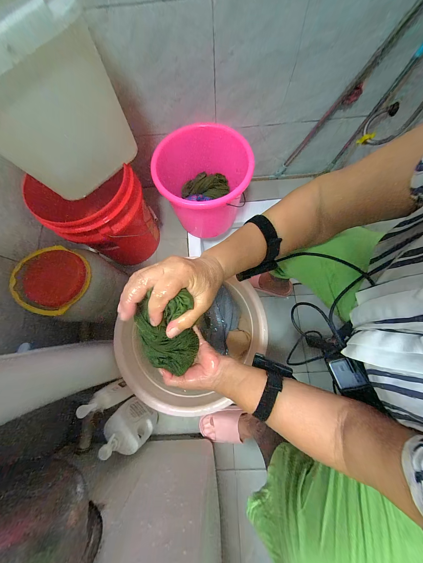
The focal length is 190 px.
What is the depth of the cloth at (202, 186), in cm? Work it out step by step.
Opposite edges: (181, 189), (230, 188)
Physical size ≈ 21.6 cm
Size in the image = √((230 - 181)² + (189 - 188)²) = 49 px
Distance = focal length · physical size / size in the image = 190 · 21.6 / 49 = 83.8 cm
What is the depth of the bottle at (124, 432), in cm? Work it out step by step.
Opposite edges: (144, 403), (101, 460)
Physical size ≈ 21.4 cm
Size in the image = √((144 - 101)² + (460 - 403)²) = 71 px
Distance = focal length · physical size / size in the image = 190 · 21.4 / 71 = 57.3 cm
